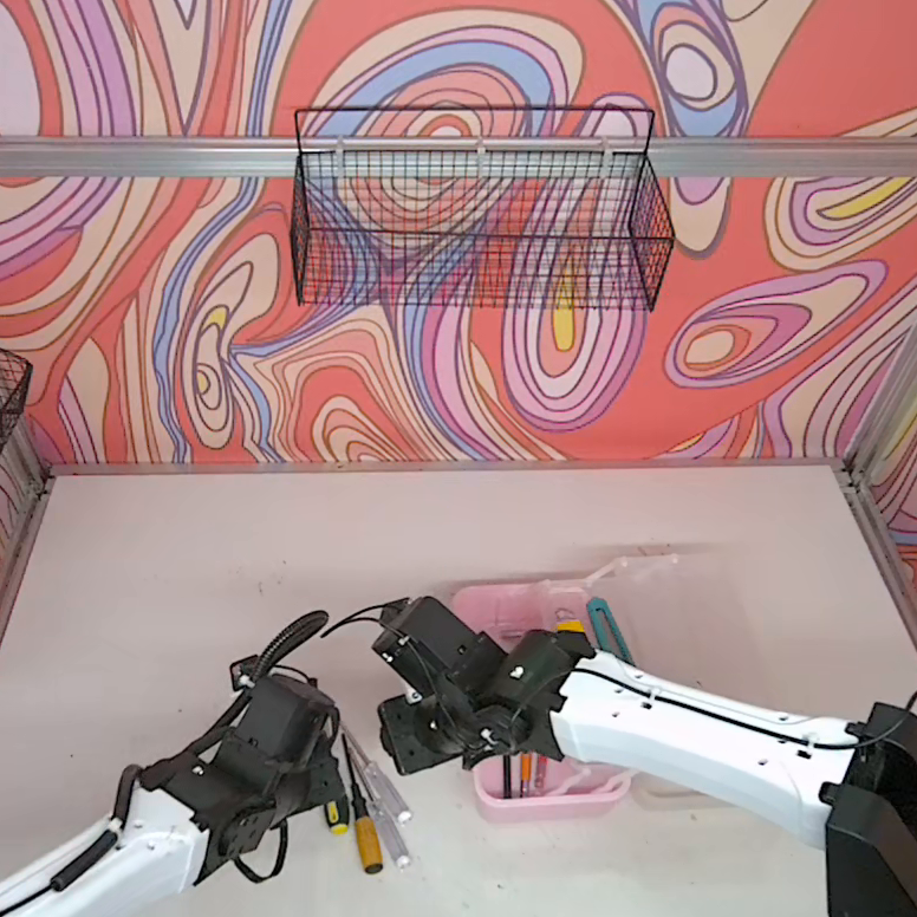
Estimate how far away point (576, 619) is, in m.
0.973
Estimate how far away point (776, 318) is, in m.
1.117
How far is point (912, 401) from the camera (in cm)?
117.2
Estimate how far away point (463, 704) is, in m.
0.633
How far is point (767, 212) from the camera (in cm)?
100.7
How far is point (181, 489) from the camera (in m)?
1.274
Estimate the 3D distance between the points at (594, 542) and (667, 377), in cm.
25.0
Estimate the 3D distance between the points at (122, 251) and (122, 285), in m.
0.048
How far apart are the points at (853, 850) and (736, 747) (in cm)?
8.1
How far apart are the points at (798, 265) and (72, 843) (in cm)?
100.9
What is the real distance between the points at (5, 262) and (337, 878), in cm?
80.2
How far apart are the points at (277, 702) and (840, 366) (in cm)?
92.6
